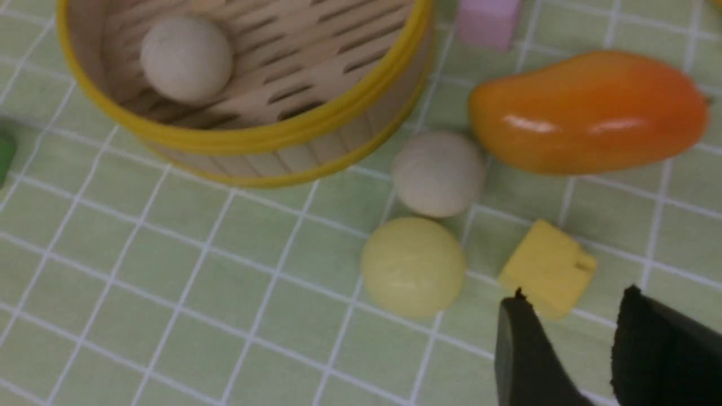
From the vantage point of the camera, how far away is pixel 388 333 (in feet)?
0.963

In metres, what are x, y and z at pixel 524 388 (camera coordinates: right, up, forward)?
(0.023, -0.026, 0.077)

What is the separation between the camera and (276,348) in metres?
0.285

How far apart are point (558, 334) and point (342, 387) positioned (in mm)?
123

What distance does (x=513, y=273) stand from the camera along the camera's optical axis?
10.32 inches

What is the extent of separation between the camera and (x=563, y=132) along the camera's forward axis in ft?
0.901

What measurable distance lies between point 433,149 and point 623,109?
3.98 inches

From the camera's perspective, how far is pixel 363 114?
11.29 inches

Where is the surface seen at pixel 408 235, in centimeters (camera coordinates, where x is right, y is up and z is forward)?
(2.0, -1.3, 27.9)

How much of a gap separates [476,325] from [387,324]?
5.0cm

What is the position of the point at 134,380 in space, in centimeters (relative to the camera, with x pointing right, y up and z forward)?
(-13.4, -9.5, 29.1)

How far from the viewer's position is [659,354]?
0.325ft

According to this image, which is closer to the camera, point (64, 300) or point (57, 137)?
point (64, 300)

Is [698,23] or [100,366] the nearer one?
[100,366]

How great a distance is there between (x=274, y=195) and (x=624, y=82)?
0.207 meters

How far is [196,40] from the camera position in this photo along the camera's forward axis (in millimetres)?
296

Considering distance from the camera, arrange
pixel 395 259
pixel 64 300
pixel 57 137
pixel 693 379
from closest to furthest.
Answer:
pixel 693 379 < pixel 395 259 < pixel 64 300 < pixel 57 137

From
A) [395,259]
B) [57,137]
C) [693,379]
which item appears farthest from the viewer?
[57,137]

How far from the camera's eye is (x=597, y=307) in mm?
285

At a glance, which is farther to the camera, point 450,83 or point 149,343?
point 450,83

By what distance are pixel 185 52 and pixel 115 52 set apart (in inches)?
3.28

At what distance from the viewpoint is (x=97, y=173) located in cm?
33.9

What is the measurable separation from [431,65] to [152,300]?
228 millimetres
